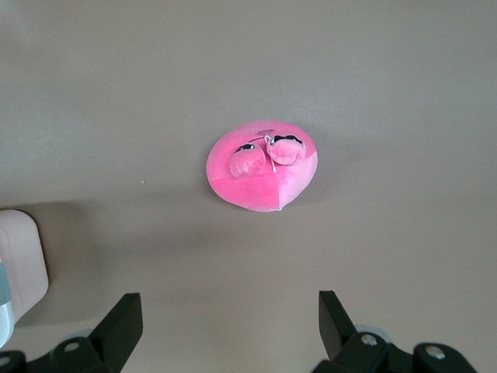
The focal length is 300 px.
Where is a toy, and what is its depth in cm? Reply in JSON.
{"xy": [260, 165], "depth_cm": 40.2}
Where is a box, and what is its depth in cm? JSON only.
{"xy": [19, 263], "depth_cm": 52.6}
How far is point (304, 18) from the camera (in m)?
0.550
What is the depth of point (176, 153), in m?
0.586
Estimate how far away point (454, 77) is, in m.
0.566
